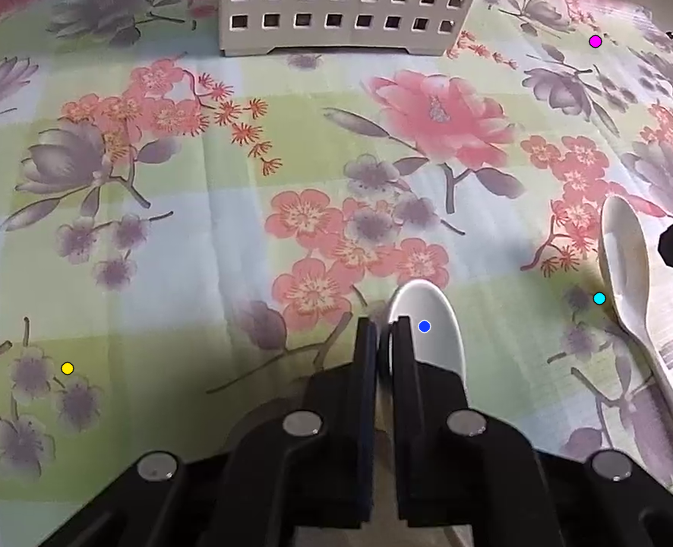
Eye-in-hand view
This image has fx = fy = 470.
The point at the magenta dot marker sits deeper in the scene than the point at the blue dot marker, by 17.4 cm.
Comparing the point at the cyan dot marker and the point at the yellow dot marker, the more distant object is the point at the cyan dot marker.
